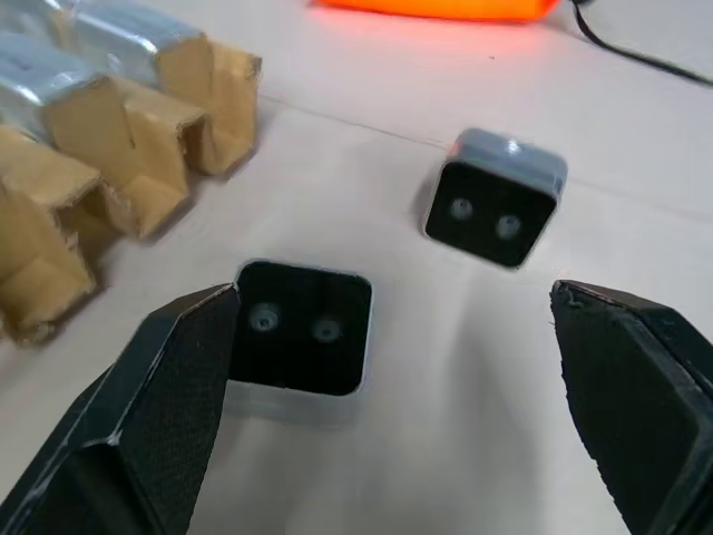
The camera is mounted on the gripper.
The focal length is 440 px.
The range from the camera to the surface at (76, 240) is 12.6 cm.
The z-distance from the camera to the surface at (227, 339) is 9.2 cm.
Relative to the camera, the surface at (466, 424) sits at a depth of 13.1 cm.
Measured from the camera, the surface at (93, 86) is 14.1 cm away.
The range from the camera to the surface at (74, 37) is 17.6 cm.
